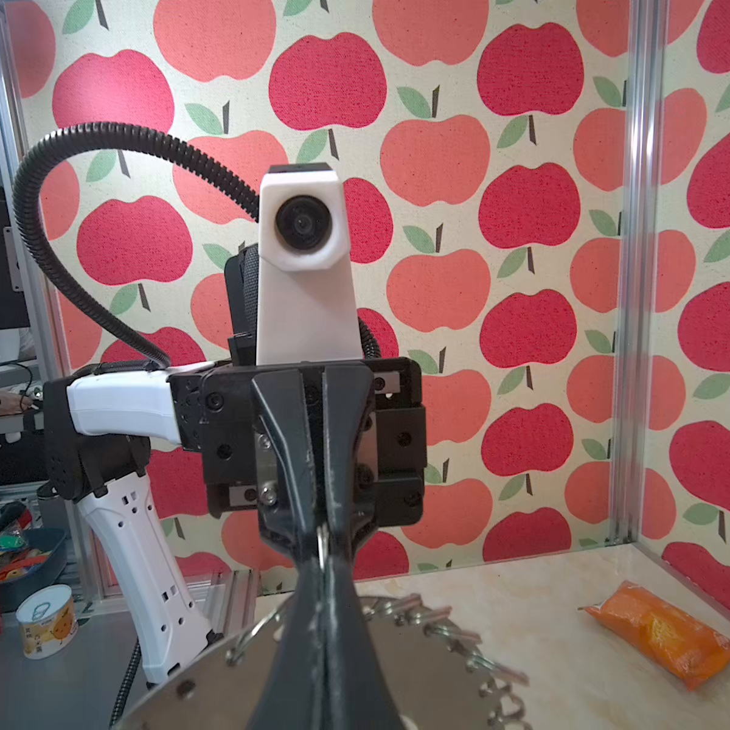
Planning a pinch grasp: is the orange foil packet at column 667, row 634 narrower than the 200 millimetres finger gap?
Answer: yes
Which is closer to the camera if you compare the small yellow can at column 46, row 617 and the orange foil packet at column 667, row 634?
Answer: the orange foil packet
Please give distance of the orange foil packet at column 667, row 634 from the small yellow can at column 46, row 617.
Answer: 0.88 metres
